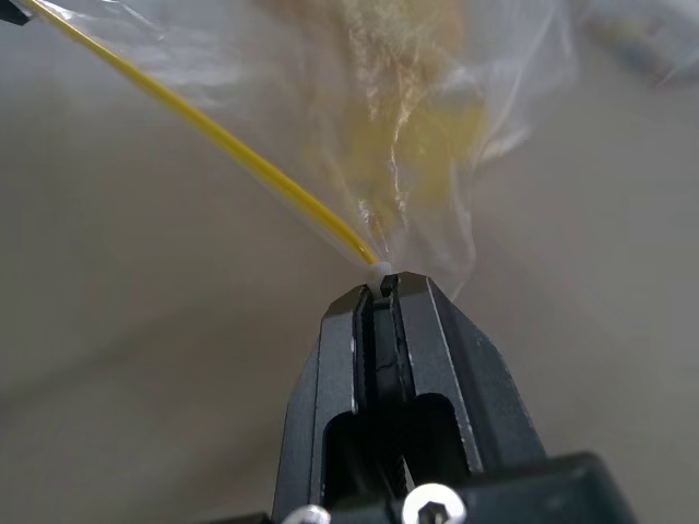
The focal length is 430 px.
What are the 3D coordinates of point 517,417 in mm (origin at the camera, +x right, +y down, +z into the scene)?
(23, 21, 58)

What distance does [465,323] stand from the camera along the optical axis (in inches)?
2.79

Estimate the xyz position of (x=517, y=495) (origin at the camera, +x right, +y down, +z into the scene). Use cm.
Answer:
(1.8, 2.5, 4.6)

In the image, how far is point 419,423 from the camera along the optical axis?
0.210 ft

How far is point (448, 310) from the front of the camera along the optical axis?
0.073 metres

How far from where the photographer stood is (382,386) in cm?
6.7

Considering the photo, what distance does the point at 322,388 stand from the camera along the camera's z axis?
6.6cm

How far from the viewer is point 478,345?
6.7cm

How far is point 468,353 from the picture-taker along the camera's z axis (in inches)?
2.57

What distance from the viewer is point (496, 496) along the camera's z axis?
0.046 metres

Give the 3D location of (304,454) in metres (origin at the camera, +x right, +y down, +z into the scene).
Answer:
(-0.006, 0.027, 0.060)

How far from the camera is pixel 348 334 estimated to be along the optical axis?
0.074 m
